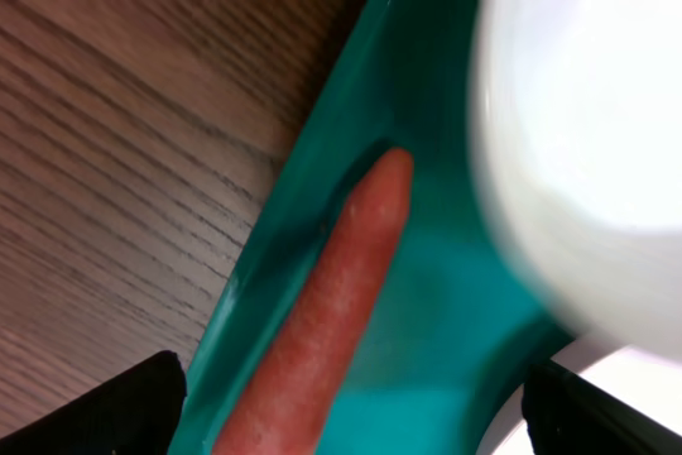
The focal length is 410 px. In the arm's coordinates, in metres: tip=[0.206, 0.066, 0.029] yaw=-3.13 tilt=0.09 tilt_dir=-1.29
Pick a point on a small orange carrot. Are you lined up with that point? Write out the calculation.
Small orange carrot: at (327, 315)
Where the gripper would land: (353, 326)
Offset right in the picture ~ -0.007 m
Offset up in the picture ~ 0.003 m
Picture right, in the arm's axes = (cos(yaw), sin(yaw)) = (cos(-3.13), sin(-3.13)) = (-1.000, -0.012)
Picture up, in the arm's axes = (-sin(yaw), cos(yaw)) = (0.012, -1.000)
Move = offset right * picture right + offset up * picture up = -0.007 * (-1.000, -0.012) + 0.003 * (0.012, -1.000) = (0.007, -0.003) m
New position = tip + move = (0.206, 0.066) + (0.007, -0.003) = (0.213, 0.063) m
Length of the move = sqrt(0.007**2 + (-0.003)**2) = 0.008 m
Lined up (within 0.02 m)? 0.008 < 0.02, so yes
